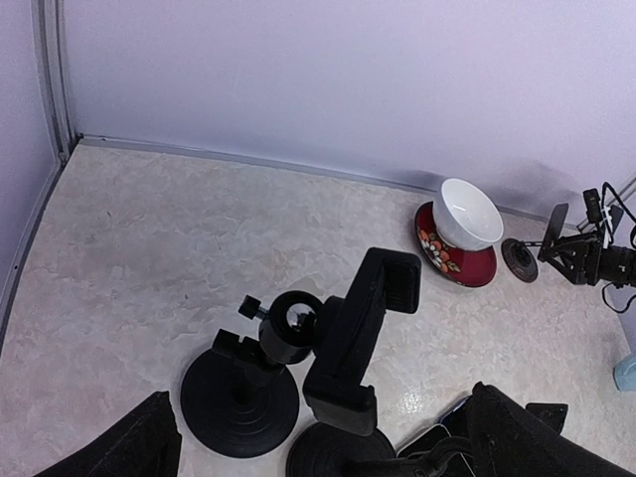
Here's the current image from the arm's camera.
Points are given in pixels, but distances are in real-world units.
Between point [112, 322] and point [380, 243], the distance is 350 millimeters.
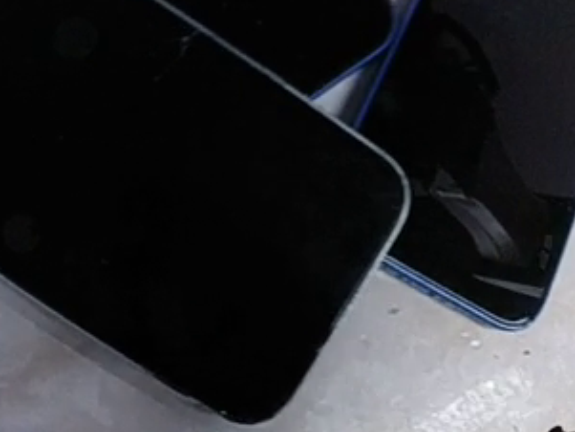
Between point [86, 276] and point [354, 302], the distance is 60 millimeters.
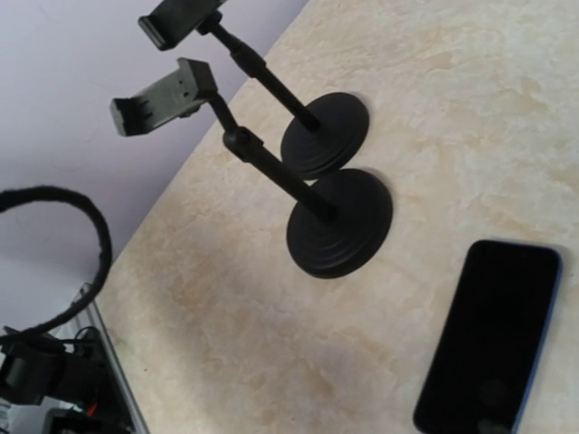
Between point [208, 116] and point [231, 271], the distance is 335 millimeters.
